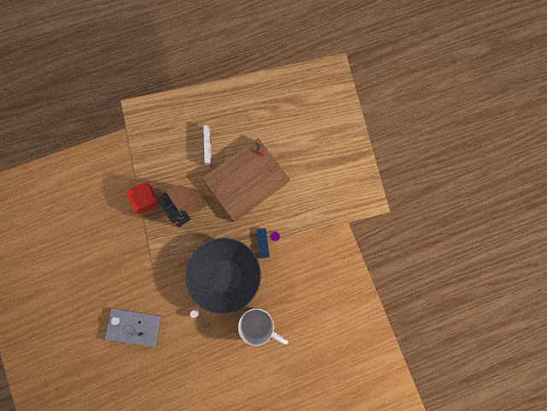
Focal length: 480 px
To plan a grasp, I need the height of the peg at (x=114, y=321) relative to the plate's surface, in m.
0.01
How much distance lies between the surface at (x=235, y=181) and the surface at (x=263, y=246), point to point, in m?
0.17
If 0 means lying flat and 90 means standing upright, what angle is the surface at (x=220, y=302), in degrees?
50
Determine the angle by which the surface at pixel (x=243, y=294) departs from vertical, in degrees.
40
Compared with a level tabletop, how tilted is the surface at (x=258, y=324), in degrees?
0
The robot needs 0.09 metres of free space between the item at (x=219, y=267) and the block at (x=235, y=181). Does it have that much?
no
